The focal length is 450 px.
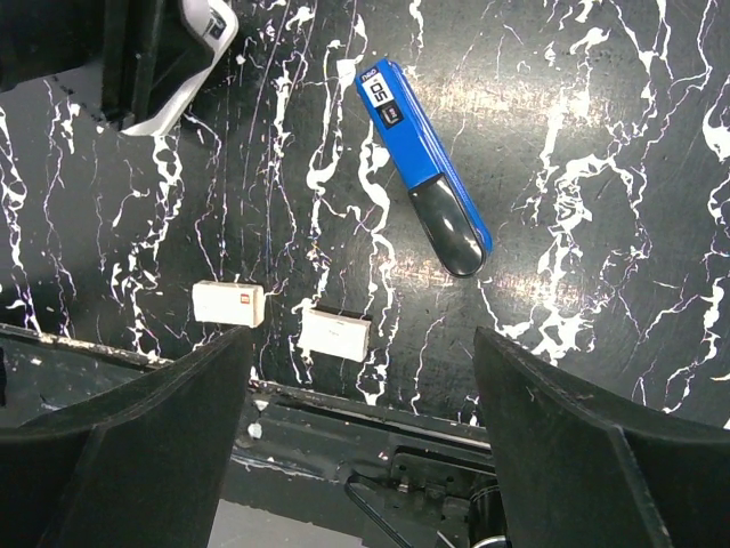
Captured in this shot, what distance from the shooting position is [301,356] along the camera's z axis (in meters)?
0.377

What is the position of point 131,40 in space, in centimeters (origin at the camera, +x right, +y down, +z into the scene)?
(-11.0, -11.1, 20.7)

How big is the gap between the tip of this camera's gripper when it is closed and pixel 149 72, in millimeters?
176

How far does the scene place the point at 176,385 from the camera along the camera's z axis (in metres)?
0.093

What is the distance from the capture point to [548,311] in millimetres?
324

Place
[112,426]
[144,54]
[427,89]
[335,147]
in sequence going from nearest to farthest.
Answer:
[112,426], [144,54], [427,89], [335,147]

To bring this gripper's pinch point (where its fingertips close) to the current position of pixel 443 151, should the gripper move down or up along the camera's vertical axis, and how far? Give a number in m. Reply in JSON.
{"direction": "up", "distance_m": 0.100}

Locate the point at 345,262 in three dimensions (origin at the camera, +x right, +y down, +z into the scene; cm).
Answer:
(-1.6, -1.3, 34.7)

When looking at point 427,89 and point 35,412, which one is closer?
point 427,89

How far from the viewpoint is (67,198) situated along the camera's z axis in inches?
15.16

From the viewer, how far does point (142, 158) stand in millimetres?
361

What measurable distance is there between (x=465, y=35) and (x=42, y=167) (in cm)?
36.3

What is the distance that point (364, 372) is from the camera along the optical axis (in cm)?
36.9

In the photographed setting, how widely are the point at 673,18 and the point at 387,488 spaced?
399 millimetres

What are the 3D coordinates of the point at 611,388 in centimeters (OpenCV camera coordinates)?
(18.3, 8.2, 32.9)

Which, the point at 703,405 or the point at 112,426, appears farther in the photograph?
the point at 703,405

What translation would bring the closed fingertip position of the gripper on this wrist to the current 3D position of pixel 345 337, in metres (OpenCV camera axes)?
(-0.014, 0.026, 0.198)

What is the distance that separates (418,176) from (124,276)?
11.05 inches

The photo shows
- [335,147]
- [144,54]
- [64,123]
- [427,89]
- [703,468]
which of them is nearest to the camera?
[703,468]

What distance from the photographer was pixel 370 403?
0.375 metres

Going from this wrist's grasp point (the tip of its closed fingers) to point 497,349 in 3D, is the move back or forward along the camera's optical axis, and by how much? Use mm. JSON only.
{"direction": "back", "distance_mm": 26}

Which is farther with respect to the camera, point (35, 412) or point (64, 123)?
point (35, 412)

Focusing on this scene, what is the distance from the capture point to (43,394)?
454mm

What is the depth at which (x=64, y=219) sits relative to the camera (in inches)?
15.43

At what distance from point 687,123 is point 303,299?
289 millimetres

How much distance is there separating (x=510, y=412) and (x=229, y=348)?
77mm

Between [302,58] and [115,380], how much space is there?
0.342 metres
